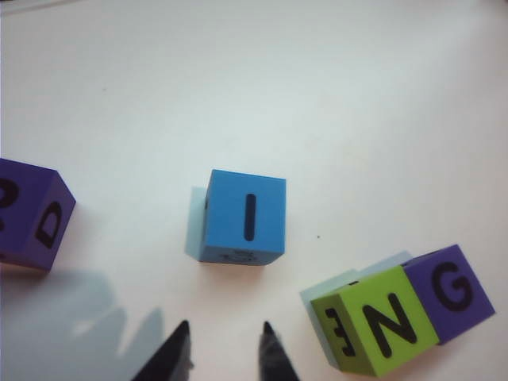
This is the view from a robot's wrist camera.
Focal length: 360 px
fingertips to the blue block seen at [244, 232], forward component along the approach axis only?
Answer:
116 millimeters
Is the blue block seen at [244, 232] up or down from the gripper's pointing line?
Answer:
Down
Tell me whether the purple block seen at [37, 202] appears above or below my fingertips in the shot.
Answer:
Above
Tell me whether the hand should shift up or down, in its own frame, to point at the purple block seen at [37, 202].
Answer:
Down
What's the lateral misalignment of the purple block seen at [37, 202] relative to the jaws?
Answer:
Left 114 millimeters
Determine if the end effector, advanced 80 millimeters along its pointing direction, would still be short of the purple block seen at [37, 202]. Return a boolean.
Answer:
True
